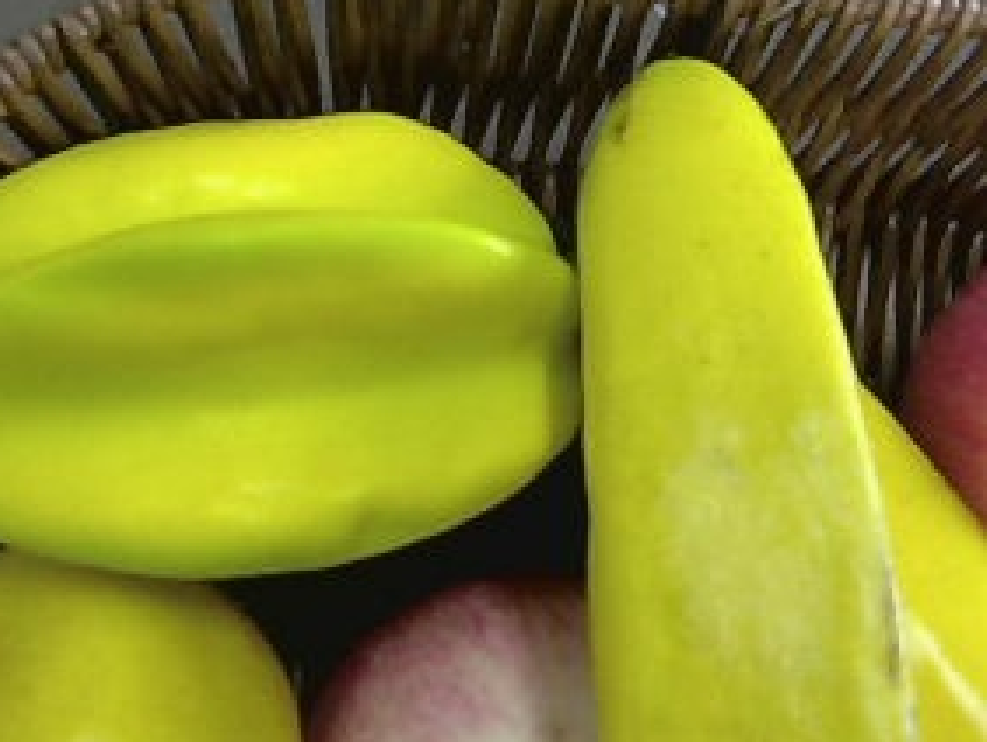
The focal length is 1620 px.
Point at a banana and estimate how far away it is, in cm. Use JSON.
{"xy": [757, 736], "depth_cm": 18.9}
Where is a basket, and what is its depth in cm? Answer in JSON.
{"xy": [953, 124], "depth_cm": 27.6}
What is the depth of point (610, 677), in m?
0.198
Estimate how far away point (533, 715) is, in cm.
22.3
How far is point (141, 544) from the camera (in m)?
0.221
